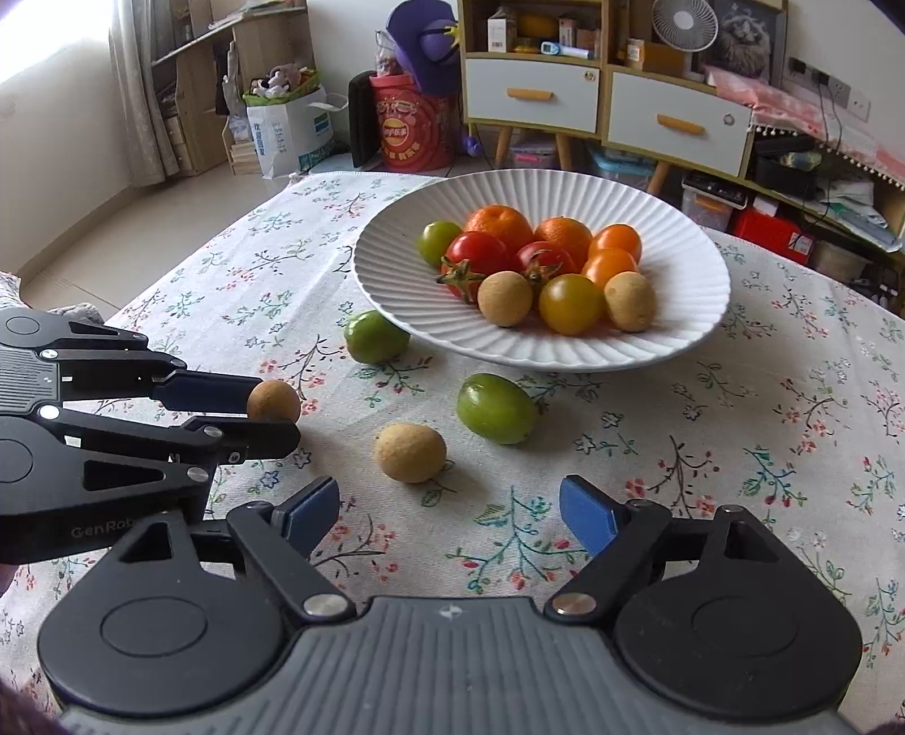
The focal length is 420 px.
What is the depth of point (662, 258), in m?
0.221
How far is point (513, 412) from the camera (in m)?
0.165
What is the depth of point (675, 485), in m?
0.158
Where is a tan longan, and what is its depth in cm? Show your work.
Pixel: (410, 452)
Edge pixels: (374, 447), (446, 458)
Size in the image = √((446 - 374)² + (458 - 447)²) = 73 px
True size ≈ 2.8 cm
Distance from the camera = focal length · true size / size in the image = 420 · 2.8 / 73 = 16.1 cm
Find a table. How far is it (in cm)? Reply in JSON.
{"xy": [735, 452], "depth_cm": 16.3}
